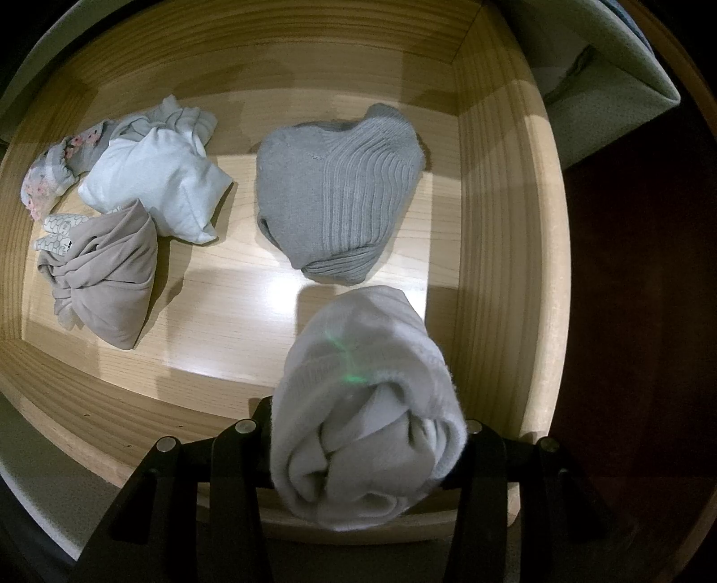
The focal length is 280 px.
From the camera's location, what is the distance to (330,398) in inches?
2.59

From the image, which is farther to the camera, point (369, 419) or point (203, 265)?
point (203, 265)

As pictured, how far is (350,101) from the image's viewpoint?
172mm

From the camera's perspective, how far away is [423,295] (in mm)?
171

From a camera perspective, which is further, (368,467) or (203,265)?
(203,265)

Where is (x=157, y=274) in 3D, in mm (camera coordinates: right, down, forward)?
(-139, -23, 159)

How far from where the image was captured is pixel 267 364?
0.541 ft

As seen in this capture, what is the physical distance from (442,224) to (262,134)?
144 mm

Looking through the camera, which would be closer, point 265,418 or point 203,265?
point 265,418

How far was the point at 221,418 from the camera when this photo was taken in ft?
0.521

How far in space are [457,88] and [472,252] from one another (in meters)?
0.158

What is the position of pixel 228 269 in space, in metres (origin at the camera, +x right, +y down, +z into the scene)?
(-0.082, -0.023, 0.165)

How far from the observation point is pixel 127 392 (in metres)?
0.155

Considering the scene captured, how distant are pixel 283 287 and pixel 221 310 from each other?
0.044 m

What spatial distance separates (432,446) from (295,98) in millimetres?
233

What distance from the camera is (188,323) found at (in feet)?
0.529

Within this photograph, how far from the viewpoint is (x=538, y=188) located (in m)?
0.091
